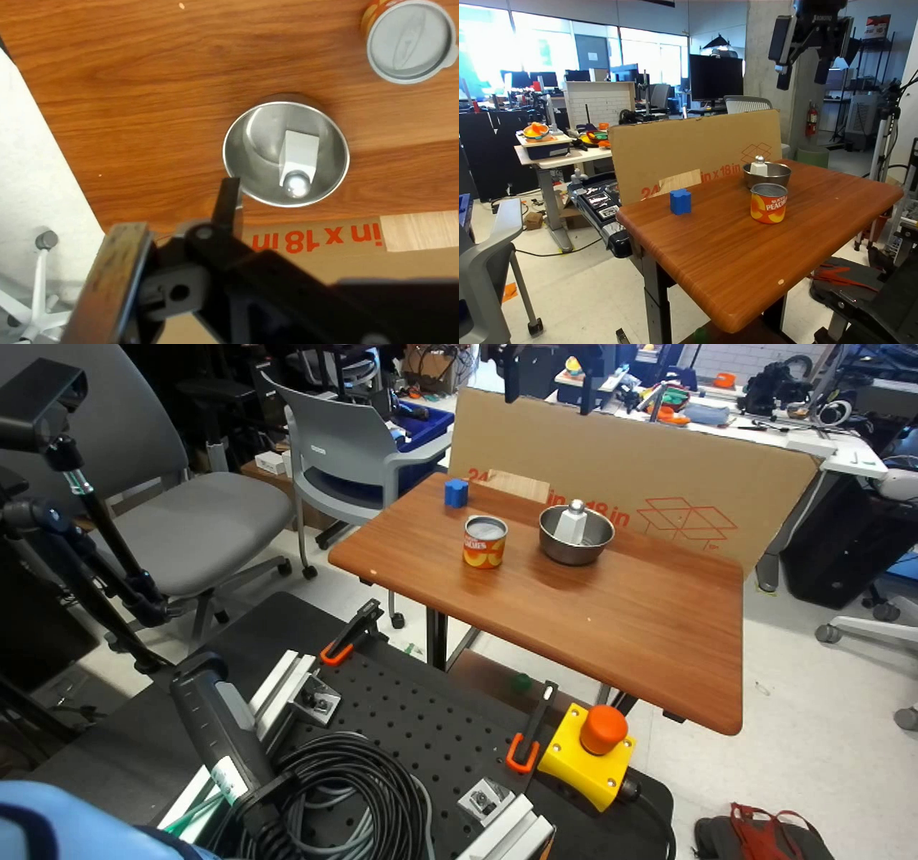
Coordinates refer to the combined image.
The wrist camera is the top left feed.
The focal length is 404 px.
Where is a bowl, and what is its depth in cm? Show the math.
Position in the image: (335, 161)
Edge pixels: (286, 101), (286, 207)
Size in the image = 207 - 101 = 106 px
Actual size: about 10.6 cm
Distance from the camera = focal length * actual size / size in the image = 404 * 10.6 / 106 = 40.4 cm
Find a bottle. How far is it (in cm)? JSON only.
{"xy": [299, 154], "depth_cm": 38.4}
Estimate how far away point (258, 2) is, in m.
0.352
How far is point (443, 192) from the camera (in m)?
0.443
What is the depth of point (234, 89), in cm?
39.7
